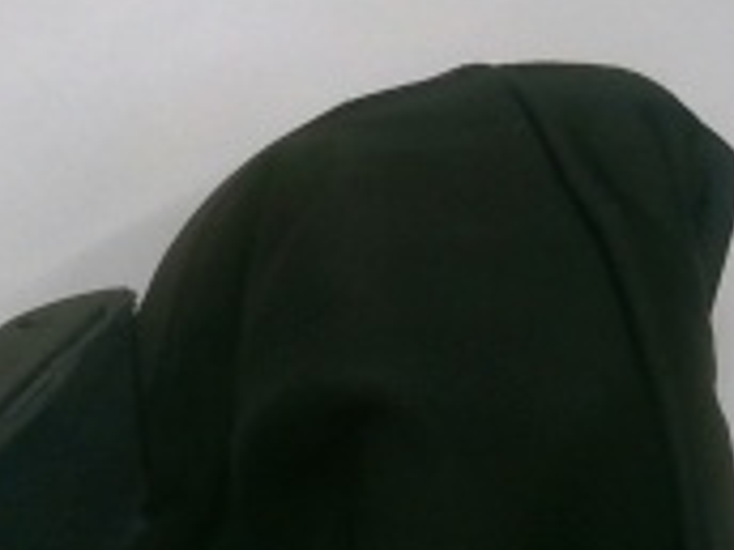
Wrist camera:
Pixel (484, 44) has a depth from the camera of 30 cm.
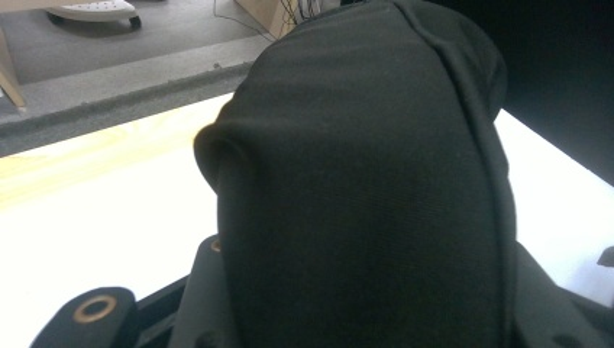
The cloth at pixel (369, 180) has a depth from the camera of 6 cm.
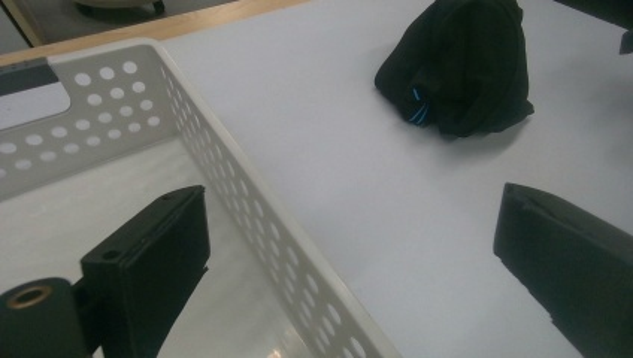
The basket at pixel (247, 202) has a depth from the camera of 17 cm.
